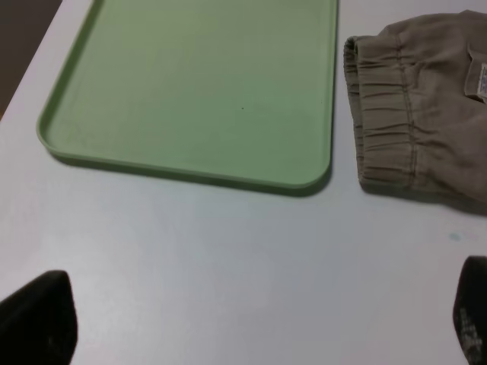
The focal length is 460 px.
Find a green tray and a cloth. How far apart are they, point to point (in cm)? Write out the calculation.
Green tray: pixel (190, 89), depth ≈ 46.1 cm
Cloth: pixel (413, 75), depth ≈ 44.4 cm
Gap across the image ≈ 21.5 cm
Depth gap = 46.1 − 44.4 = 1.7 cm
Distance = √(gap across the image² + depth gap²) = √(21.5² + 1.7²) = 21.6 cm
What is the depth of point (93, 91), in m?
0.451
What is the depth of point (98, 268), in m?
0.359
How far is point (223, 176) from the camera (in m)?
0.400
